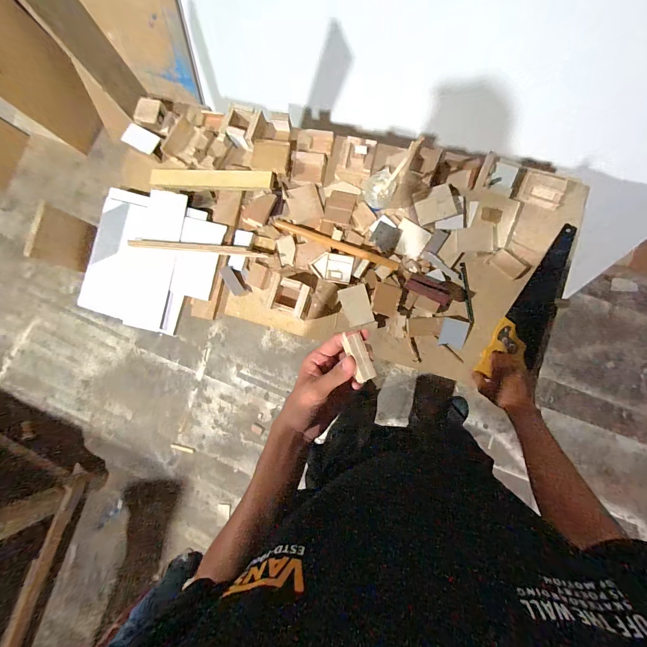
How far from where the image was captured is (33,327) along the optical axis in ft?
5.324

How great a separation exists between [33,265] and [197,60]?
1430 mm

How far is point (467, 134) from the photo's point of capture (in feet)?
3.592

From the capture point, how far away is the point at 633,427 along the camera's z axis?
1.414m

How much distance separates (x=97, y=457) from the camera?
1650mm

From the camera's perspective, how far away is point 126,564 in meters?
1.547

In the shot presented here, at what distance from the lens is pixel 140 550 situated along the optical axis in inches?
61.67

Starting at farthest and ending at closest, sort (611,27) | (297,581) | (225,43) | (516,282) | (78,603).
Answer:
1. (78,603)
2. (225,43)
3. (611,27)
4. (516,282)
5. (297,581)

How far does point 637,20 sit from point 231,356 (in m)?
1.911

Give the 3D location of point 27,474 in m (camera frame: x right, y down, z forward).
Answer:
(-1.347, 0.685, 1.347)

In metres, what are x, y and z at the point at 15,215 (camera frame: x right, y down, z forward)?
(-1.654, -0.584, 1.584)

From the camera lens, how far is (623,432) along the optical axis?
1420 millimetres

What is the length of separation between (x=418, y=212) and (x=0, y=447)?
6.995 feet

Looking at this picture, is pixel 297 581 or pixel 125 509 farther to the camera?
pixel 125 509

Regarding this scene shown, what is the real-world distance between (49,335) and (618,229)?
275.7cm

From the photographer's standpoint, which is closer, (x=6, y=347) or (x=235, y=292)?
(x=235, y=292)

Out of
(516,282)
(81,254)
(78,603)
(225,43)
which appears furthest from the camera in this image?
(78,603)

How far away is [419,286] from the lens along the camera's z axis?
2.300ft

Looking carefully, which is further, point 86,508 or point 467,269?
point 86,508

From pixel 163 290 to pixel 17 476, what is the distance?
4.433ft

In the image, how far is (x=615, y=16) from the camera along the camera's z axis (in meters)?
0.900

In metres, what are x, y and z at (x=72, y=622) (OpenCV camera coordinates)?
(-1.221, 1.456, 1.444)

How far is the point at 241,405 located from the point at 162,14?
1.710m
